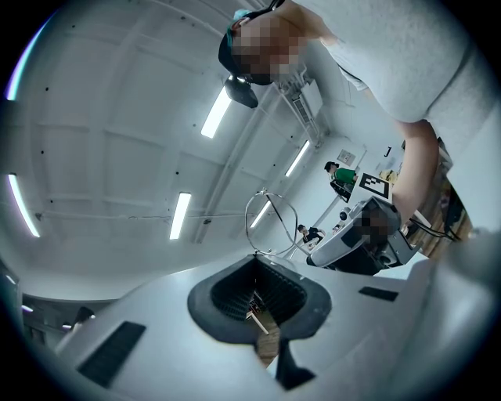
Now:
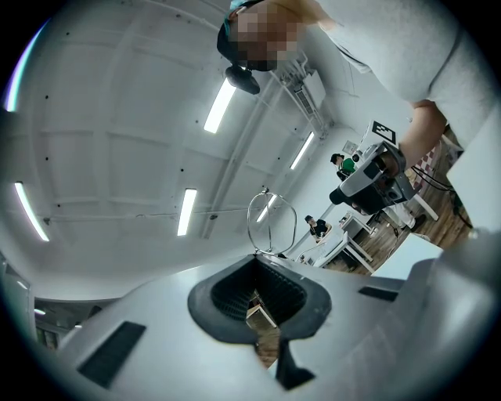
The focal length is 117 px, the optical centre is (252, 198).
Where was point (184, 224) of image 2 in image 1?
[177, 228]
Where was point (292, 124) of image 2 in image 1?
[288, 131]
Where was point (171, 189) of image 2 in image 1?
[165, 192]
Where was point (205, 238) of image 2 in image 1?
[198, 243]
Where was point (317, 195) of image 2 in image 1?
[310, 203]
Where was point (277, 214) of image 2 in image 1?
[271, 220]
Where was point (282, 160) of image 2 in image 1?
[277, 167]
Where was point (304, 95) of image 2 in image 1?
[302, 104]
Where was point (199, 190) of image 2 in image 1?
[193, 194]
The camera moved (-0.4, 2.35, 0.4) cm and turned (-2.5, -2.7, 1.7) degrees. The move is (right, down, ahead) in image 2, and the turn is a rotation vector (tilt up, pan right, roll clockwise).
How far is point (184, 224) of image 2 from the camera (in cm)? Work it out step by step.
In image 1: (177, 228)
Lens distortion: too large to triangulate
Estimated depth ≈ 206.4 cm
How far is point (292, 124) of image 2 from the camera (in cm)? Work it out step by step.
In image 1: (288, 131)
Lens distortion: too large to triangulate
Estimated depth ≈ 324.8 cm
